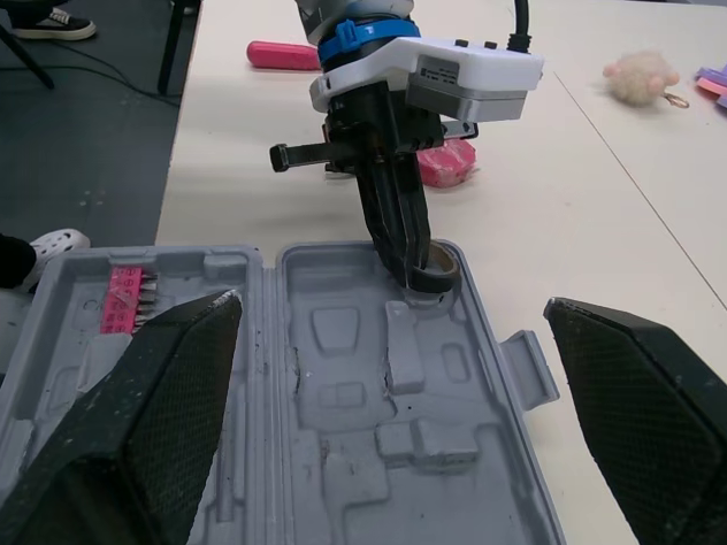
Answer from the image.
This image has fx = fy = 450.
**Work out how far the surface at x=410, y=135 is from the camera's viewpoint. (in mm) Format: JSON**
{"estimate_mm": 224}

**Measured from the camera, is the surface at x=281, y=503 farther than the surface at x=334, y=231? Format: JSON**
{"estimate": false}

**Judging from the image, how far is the surface at x=115, y=322 from the surface at x=364, y=35? (in mm) Format: JSON**
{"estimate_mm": 198}

**camera to the surface at x=412, y=122 distance pls
(in mm) Format: JSON**
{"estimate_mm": 225}

**Tell me the distance between the camera and the surface at x=115, y=322. (in mm) Format: JSON**
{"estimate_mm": 241}

**Could you tell me how far apart the surface at x=281, y=503 and the surface at x=410, y=135 really are? (in mm) Format: JSON**
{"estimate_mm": 181}

**Find the distance between the surface at x=381, y=430 and the camera. (in mm) Format: JSON**
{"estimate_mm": 224}

**The surface at x=334, y=231 and the surface at x=381, y=430: distance? (in mm) Format: JSON**
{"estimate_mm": 146}

